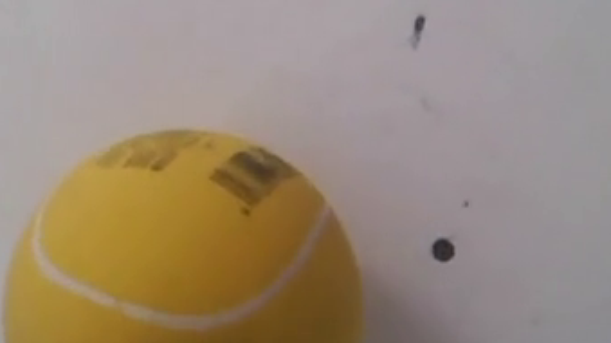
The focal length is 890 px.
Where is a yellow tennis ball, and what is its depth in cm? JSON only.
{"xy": [186, 246], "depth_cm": 12.4}
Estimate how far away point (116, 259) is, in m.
0.12
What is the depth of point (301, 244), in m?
0.13
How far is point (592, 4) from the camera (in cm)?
16.1
